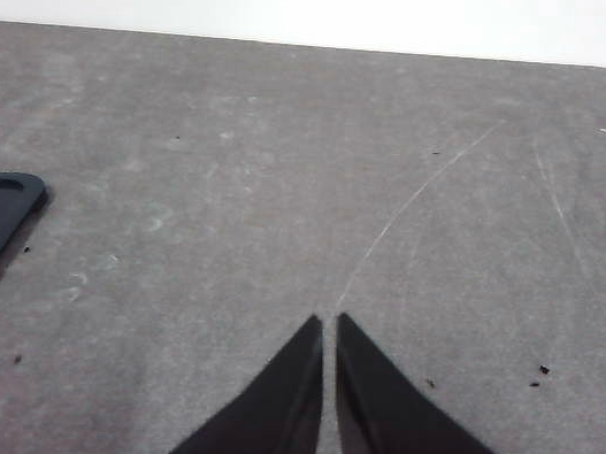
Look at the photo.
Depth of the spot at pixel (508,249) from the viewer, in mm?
351 millimetres
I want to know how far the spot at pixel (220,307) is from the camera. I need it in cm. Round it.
29 centimetres
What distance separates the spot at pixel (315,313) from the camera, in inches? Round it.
11 inches
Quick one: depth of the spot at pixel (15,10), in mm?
665 millimetres
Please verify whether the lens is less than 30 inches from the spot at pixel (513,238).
yes
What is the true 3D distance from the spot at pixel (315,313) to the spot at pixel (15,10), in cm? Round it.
62 centimetres
